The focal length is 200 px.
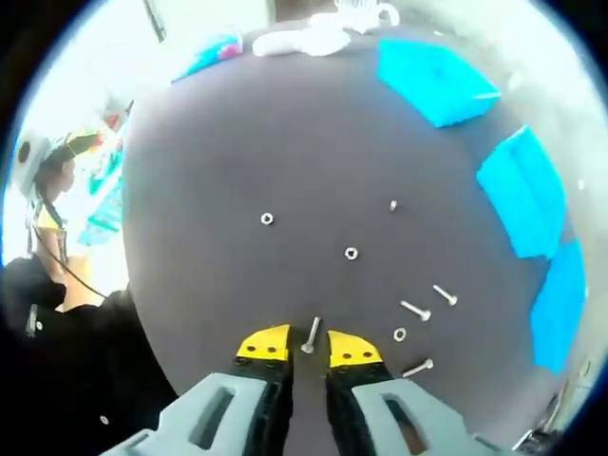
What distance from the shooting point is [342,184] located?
0.493 feet

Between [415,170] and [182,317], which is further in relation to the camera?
[415,170]

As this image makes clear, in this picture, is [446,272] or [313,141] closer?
[446,272]

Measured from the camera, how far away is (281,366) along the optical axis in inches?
2.69

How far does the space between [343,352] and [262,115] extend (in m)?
0.204

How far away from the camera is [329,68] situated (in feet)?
0.626

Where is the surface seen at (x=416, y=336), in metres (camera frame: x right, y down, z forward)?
(0.076, 0.077, 0.123)

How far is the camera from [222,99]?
0.587 feet

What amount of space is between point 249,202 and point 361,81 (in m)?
0.194

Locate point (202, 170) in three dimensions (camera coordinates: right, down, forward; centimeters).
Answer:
(-10.0, -5.8, 15.5)

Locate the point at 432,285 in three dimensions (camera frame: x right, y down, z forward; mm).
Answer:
(90, 39, 132)

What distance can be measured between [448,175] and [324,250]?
0.139 m

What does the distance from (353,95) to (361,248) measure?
16.4 centimetres

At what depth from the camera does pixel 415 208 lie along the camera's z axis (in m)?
0.146

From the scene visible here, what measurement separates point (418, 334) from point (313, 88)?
254 millimetres

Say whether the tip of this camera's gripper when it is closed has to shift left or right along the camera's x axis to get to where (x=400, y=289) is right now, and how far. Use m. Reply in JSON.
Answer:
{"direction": "right", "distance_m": 0.050}

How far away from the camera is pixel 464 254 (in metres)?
0.137

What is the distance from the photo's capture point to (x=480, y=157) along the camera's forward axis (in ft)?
0.532

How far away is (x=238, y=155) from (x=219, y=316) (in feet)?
0.436

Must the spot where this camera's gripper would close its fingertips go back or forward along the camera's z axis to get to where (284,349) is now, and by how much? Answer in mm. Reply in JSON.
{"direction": "back", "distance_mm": 47}

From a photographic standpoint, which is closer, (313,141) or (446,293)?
(446,293)

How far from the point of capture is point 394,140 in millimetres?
162

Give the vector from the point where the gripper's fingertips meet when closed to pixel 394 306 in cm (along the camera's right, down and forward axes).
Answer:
(4.6, -0.4, 0.1)

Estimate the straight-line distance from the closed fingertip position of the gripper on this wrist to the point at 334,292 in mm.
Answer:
17

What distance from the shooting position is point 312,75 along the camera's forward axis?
7.34 inches
